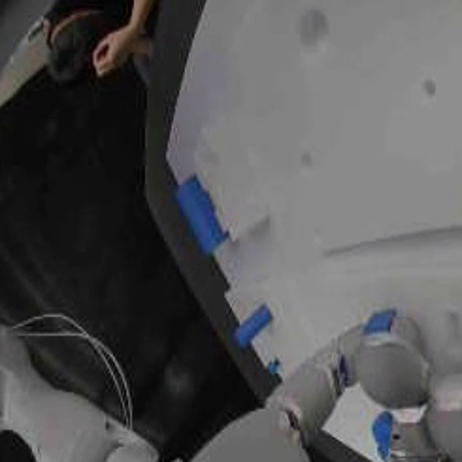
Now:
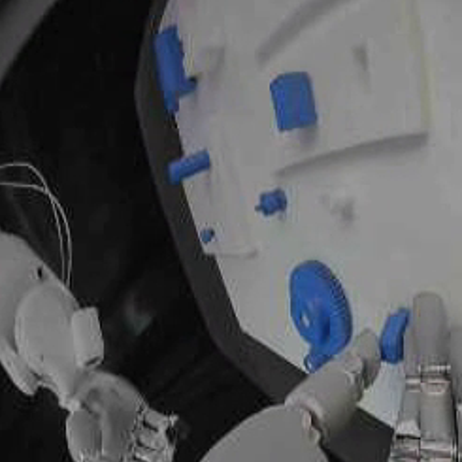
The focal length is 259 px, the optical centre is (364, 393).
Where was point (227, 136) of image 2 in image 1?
[287, 299]
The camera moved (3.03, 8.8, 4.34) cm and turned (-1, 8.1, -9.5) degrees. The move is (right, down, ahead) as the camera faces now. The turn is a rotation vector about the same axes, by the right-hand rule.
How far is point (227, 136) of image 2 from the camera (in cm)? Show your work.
Match in image 1: (287, 299)
Lens distortion: too large to triangulate
Depth by eye ≈ 15.1 cm
